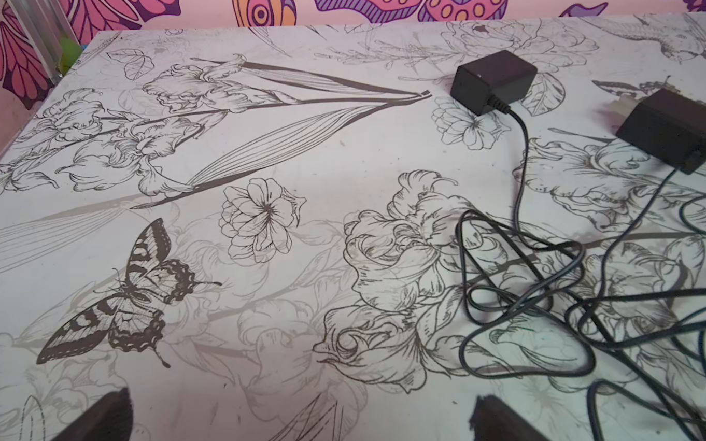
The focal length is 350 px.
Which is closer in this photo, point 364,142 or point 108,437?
point 108,437

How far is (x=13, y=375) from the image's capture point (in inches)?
5.68

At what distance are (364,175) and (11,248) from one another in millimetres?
226

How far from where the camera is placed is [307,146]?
25.8 cm

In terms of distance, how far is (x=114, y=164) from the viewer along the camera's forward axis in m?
0.231

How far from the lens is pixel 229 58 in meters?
0.327

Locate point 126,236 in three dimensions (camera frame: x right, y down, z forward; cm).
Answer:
(-13.9, 0.9, 19.6)

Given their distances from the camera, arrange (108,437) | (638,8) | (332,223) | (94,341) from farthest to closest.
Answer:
1. (638,8)
2. (332,223)
3. (94,341)
4. (108,437)

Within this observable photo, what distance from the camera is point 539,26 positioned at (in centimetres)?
39.8

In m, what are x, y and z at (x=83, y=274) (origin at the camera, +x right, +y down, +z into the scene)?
(-0.153, 0.029, 0.178)

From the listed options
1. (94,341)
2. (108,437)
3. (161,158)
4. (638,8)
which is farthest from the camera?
(638,8)

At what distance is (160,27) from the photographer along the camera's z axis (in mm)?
375

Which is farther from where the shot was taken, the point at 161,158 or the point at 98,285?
the point at 161,158

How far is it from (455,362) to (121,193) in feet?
0.731

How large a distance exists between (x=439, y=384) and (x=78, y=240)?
0.215 meters

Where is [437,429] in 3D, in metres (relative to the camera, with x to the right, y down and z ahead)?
(0.034, 0.082, 0.156)

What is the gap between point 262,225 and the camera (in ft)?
0.693

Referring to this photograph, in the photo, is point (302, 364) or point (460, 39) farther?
point (460, 39)

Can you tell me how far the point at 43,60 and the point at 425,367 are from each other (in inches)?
19.36

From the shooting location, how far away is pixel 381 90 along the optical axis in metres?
0.308

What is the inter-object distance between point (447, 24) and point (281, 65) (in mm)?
190

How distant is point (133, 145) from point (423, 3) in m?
0.333

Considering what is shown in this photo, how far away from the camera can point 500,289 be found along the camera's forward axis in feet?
0.648
